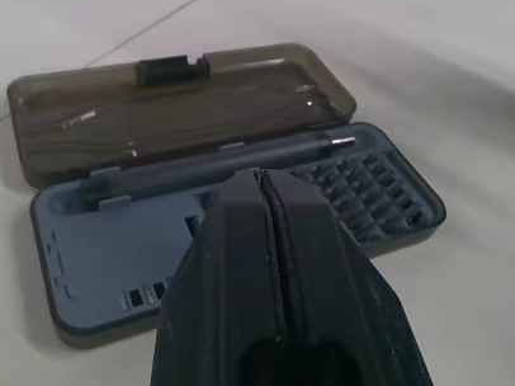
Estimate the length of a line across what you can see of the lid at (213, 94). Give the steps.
True span ≈ 20.6 cm
Opposite edges: (15, 136), (328, 70)
Span in pixels = √((328 − 15)² + (136 − 70)²) = 320 px
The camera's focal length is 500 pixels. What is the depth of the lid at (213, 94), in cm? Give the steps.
Distance = focal length × true span / span in pixels = 500 × 20.6 / 320 = 32.2 cm
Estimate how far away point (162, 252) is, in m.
0.22
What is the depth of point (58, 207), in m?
0.23
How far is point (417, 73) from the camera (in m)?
0.38
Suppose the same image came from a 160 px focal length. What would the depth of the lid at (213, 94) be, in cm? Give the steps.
Distance = focal length × true span / span in pixels = 160 × 20.6 / 320 = 10.3 cm
